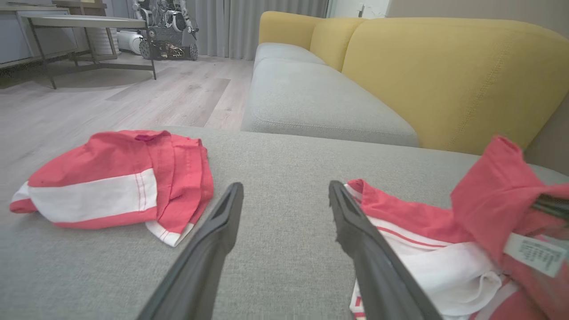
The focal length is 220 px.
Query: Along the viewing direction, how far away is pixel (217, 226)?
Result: Estimated at 3.0 in.
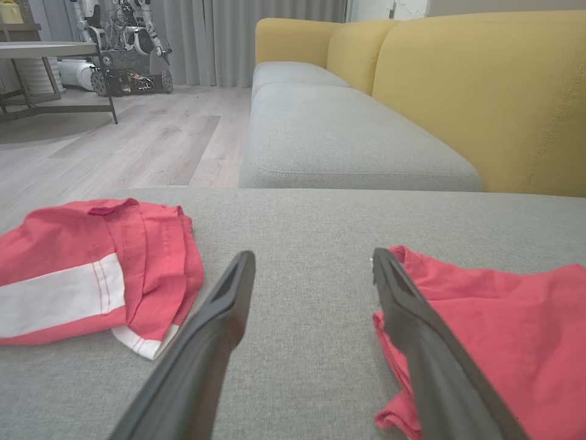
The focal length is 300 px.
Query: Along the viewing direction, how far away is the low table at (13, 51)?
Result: Estimated at 58.0 in.
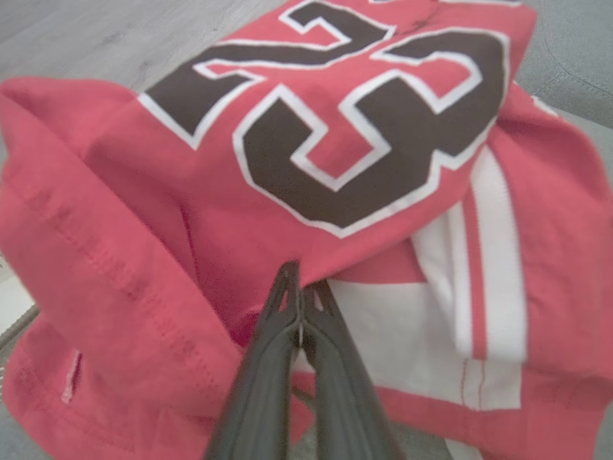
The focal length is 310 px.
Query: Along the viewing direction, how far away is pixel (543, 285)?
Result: Estimated at 3.3 in.
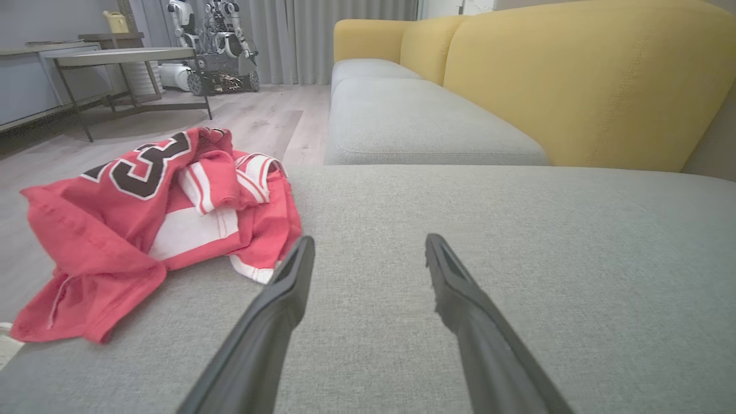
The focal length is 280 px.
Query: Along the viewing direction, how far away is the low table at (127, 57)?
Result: Estimated at 58.7 in.
